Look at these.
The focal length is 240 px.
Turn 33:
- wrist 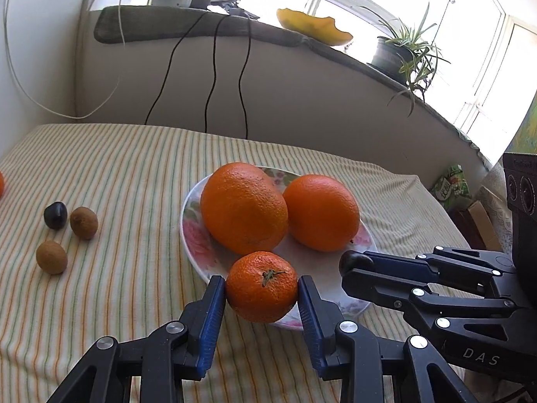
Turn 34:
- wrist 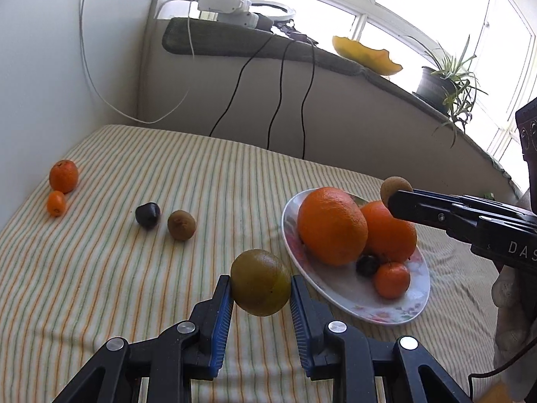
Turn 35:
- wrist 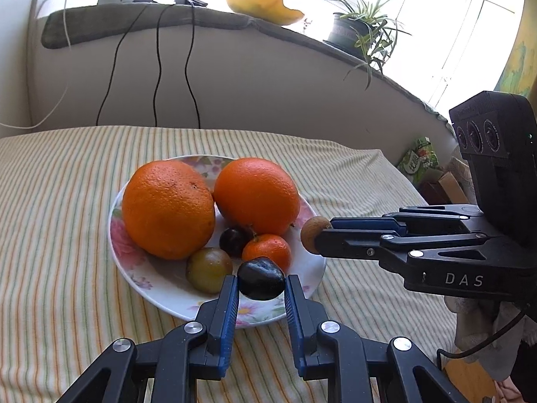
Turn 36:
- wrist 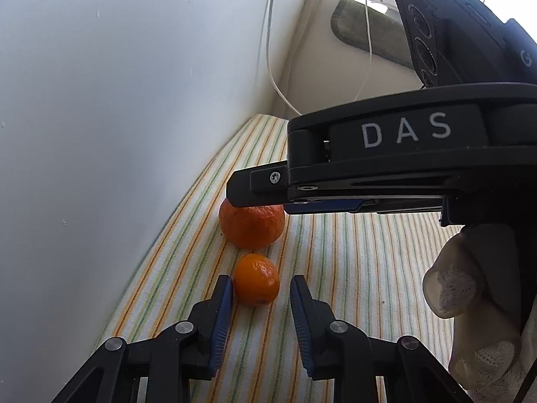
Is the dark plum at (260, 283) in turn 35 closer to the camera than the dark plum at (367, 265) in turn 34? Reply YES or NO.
YES
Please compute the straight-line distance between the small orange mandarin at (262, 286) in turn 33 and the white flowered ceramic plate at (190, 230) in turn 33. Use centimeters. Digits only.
8.7
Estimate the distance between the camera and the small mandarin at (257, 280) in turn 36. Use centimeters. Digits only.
11.4
